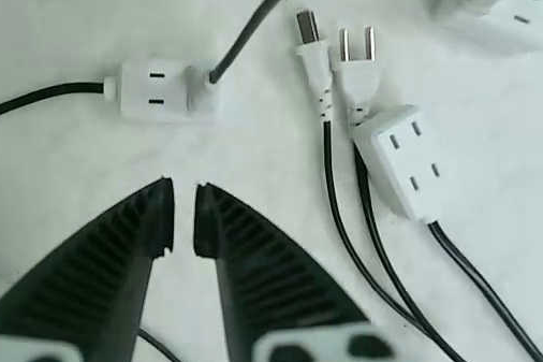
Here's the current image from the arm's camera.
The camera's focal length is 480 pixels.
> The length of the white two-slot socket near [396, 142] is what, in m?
0.05 metres
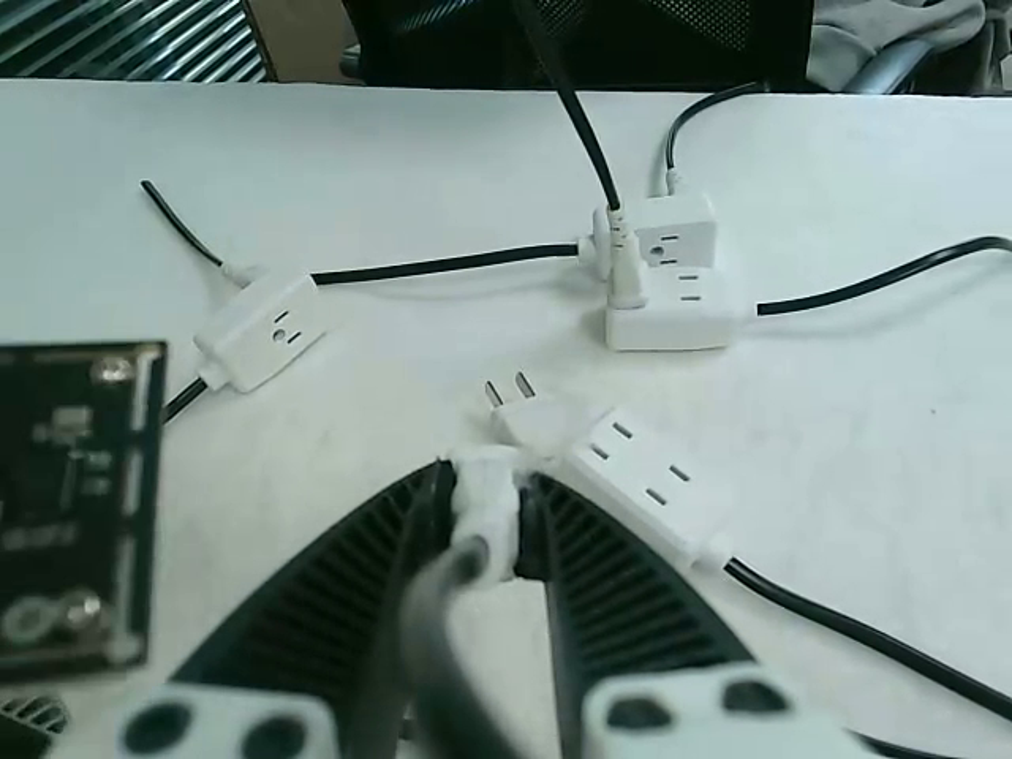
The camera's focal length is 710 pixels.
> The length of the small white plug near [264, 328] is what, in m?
0.06 metres
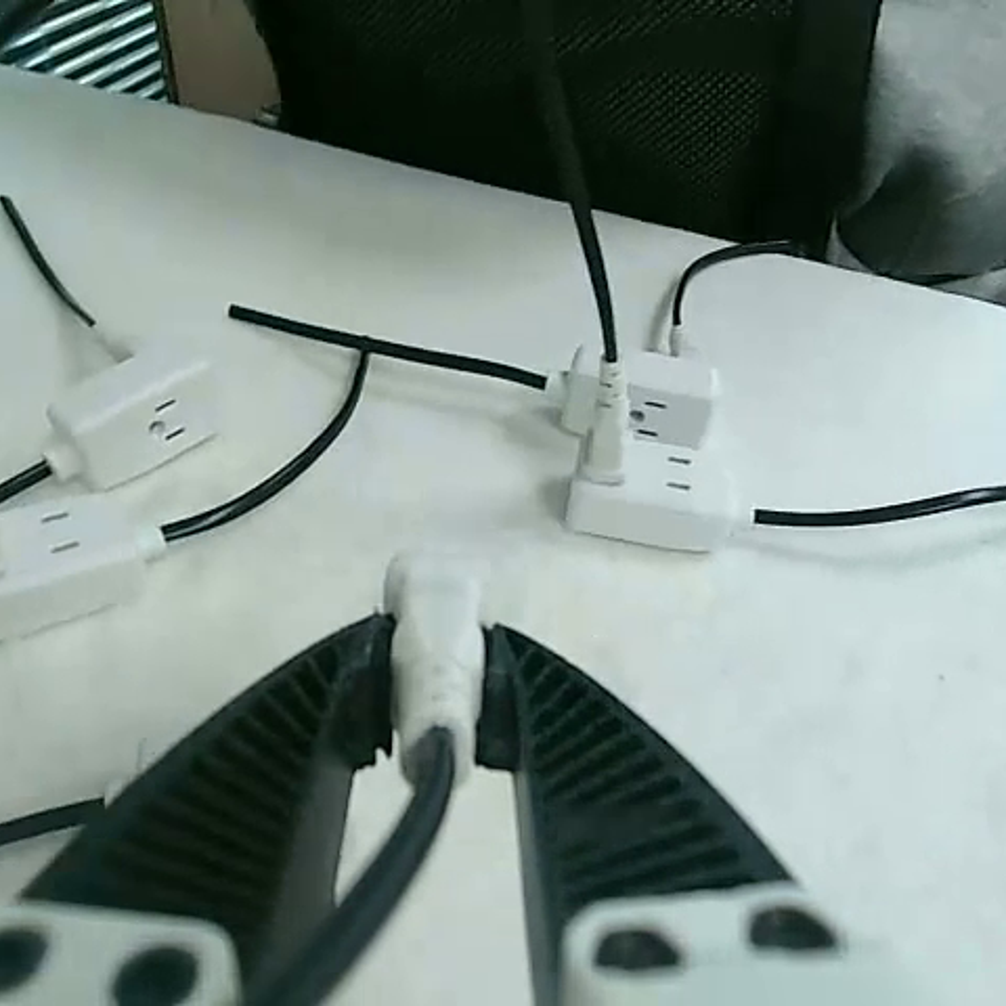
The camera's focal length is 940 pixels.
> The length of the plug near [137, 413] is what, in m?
0.05 metres
